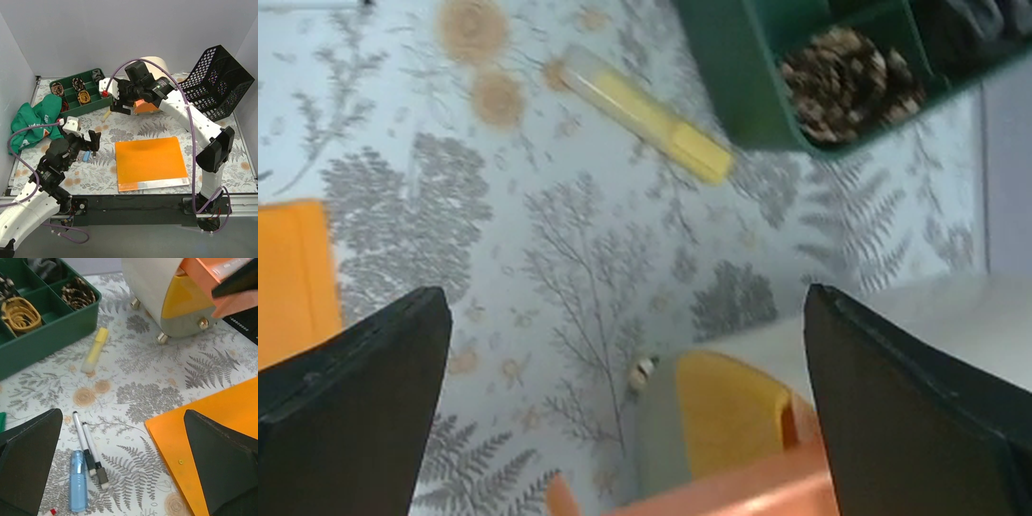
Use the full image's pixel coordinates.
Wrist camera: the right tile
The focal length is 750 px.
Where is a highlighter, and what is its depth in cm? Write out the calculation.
Position in the image: (640, 116)
Edges: (563, 58), (730, 173)
Span in pixels = √((730 − 563)² + (173 − 58)²) = 203 px
Real span ≈ 11.8 cm
Depth = focal length × real span / span in pixels = 750 × 11.8 / 203 = 43.6 cm
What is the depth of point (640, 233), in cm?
44.3
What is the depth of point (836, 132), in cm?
41.1
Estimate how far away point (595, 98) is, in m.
0.421
